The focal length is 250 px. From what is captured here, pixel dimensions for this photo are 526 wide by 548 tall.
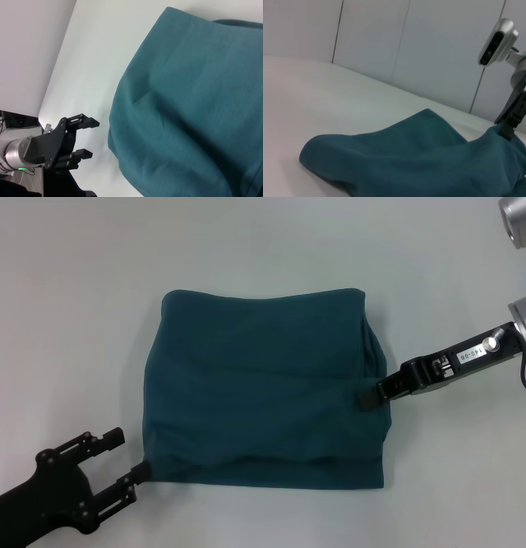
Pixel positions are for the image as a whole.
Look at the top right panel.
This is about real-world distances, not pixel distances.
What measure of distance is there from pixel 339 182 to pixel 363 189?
6.0cm

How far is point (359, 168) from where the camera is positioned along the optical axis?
0.254m

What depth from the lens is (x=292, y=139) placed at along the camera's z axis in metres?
0.379

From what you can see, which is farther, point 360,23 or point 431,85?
point 360,23

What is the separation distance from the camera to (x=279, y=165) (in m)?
0.303

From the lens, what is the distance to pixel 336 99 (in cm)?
66.0

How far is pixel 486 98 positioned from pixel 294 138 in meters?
0.703

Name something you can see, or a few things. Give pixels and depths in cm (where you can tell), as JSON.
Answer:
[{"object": "panelled wall", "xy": [387, 36], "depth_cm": 113.8}, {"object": "shirt", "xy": [407, 156]}]

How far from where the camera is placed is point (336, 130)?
45.2 cm

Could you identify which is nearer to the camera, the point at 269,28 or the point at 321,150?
the point at 321,150

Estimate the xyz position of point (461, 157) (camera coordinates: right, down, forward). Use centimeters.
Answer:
(7.7, 6.3, 27.8)

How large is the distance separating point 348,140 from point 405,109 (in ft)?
1.382

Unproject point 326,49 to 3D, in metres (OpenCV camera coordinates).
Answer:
(-0.332, -0.259, 1.280)

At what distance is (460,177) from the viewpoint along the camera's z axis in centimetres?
24.8

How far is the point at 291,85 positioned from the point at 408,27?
580 millimetres

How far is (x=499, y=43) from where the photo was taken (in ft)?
1.452

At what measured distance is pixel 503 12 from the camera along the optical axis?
852mm

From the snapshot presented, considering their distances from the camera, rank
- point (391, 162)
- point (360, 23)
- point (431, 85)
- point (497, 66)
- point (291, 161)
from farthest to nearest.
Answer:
point (360, 23) → point (431, 85) → point (497, 66) → point (291, 161) → point (391, 162)
